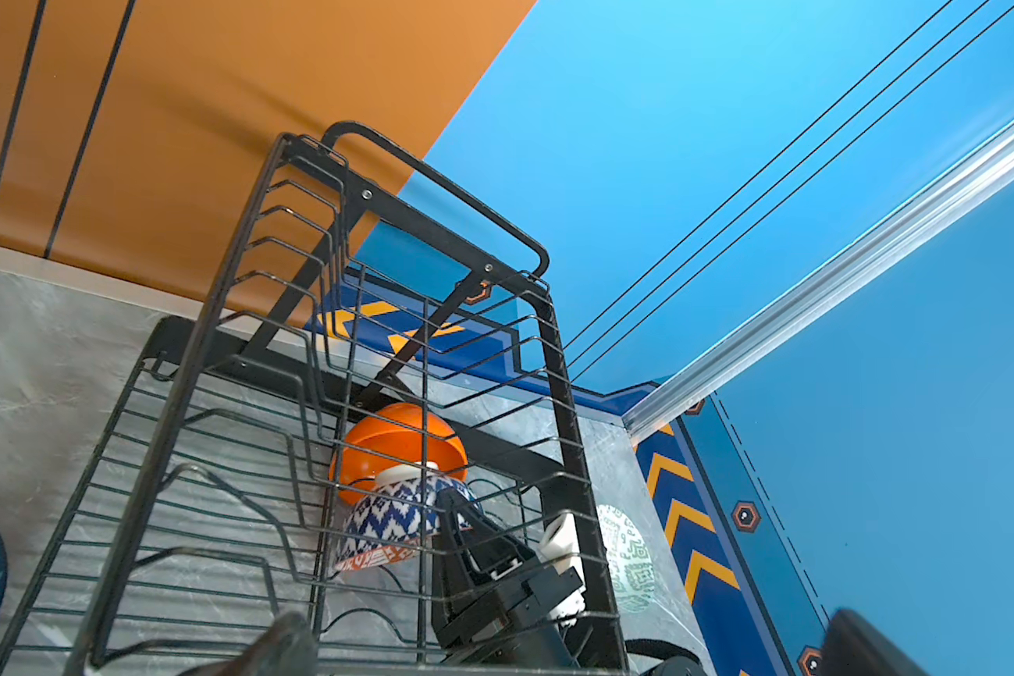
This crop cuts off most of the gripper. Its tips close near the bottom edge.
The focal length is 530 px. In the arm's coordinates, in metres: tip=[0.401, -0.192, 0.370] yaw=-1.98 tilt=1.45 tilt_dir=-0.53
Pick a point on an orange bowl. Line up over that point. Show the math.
Orange bowl: pixel (396, 437)
Going straight down, the gripper lands: below the image
Error right in the image ≈ 0.049 m
Error up in the image ≈ 0.256 m
Image right, in the arm's axes = (cos(yaw), sin(yaw)) = (cos(-1.98), sin(-1.98)) = (-0.398, -0.917)
Image up, in the arm's axes = (-sin(yaw), cos(yaw)) = (0.917, -0.398)
Move = error right × image right + error up × image up = 0.049 × (-0.398, -0.917) + 0.256 × (0.917, -0.398) = (0.215, -0.147) m
Goal = tip + move = (0.401, -0.192) + (0.215, -0.147) = (0.616, -0.339) m
Distance to move = √(0.215² + (-0.147)²) = 0.260 m
Lined up to begin with (within 0.02 m)? 0.260 ≥ 0.02, so no
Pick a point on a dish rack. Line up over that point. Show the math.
Dish rack: pixel (197, 531)
Going straight down, the gripper lands: below the image
Error right in the image ≈ -0.031 m
Error up in the image ≈ 0.183 m
Image right, in the arm's axes = (cos(yaw), sin(yaw)) = (cos(-1.98), sin(-1.98)) = (-0.398, -0.917)
Image up, in the arm's axes = (-sin(yaw), cos(yaw)) = (0.917, -0.398)
Move = error right × image right + error up × image up = -0.031 × (-0.398, -0.917) + 0.183 × (0.917, -0.398) = (0.180, -0.044) m
Goal = tip + move = (0.401, -0.192) + (0.180, -0.044) = (0.581, -0.236) m
Distance to move = √(0.180² + (-0.044)²) = 0.185 m
Lined up to begin with (within 0.02 m)? 0.185 ≥ 0.02, so no
